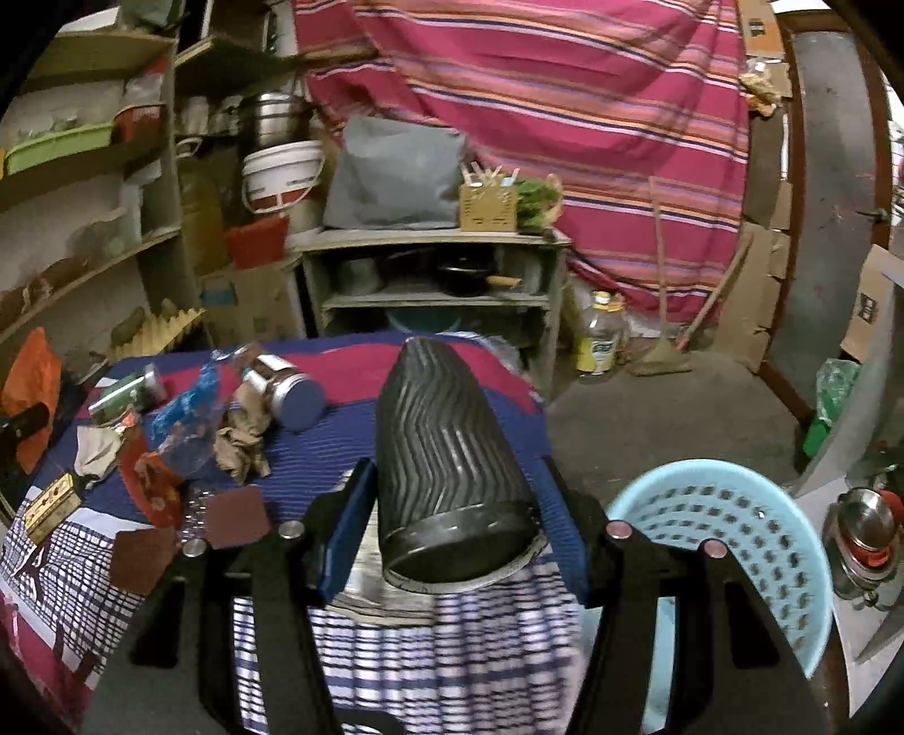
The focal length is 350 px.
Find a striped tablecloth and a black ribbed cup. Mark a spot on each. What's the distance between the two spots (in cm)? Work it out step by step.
Striped tablecloth: at (452, 651), depth ≈ 15.4 cm
Black ribbed cup: at (447, 430), depth ≈ 10.5 cm
Gap across the image ≈ 14.4 cm
Depth gap = 15.4 - 10.5 = 4.9 cm
Straight-line distance = √(gap across the image² + depth gap²) = √(14.4² + 4.9²) = 15.2 cm
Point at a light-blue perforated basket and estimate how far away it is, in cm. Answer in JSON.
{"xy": [735, 509], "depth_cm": 24.0}
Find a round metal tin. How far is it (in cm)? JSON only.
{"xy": [294, 390], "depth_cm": 31.1}
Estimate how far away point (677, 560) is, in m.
0.061
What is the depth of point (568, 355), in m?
1.320
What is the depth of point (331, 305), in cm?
102.5
